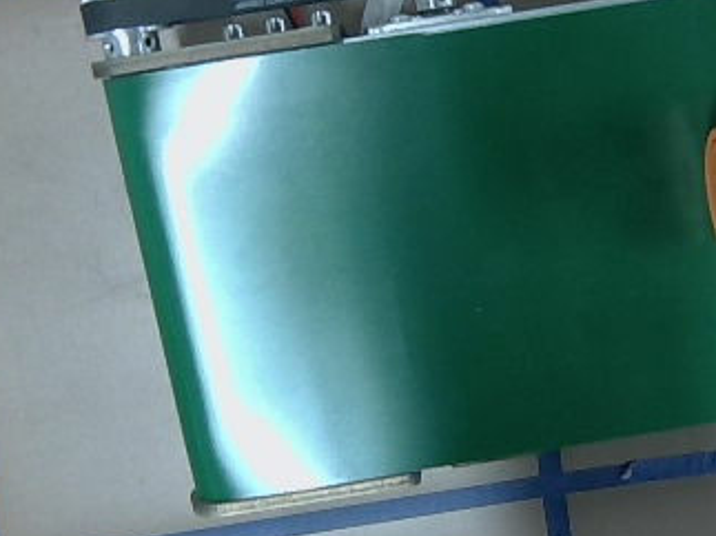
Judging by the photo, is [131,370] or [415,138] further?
[131,370]

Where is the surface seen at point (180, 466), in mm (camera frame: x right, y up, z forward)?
(-74, -83, 448)

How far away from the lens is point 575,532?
0.442m

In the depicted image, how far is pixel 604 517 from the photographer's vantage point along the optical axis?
17.31 inches

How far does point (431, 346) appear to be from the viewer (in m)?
0.352

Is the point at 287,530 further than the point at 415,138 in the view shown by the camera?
Yes

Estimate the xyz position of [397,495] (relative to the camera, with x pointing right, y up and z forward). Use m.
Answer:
(0.017, -0.097, 0.444)

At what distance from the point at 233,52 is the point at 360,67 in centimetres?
4.0

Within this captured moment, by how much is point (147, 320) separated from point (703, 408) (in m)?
0.223

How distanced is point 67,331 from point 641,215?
0.781 feet

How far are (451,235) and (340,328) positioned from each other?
1.95 inches

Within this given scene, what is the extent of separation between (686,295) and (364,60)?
135 mm

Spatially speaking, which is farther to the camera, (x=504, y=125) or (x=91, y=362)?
(x=91, y=362)

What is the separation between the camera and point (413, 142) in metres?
0.336

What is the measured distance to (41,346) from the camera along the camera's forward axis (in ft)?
1.440

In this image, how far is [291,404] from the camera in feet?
1.182

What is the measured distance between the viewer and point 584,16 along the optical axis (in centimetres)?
32.2

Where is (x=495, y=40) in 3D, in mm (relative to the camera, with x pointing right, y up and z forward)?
(44, 73, 325)

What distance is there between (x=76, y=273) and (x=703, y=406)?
251 mm

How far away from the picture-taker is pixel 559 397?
0.353 m

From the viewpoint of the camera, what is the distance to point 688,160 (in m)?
0.333
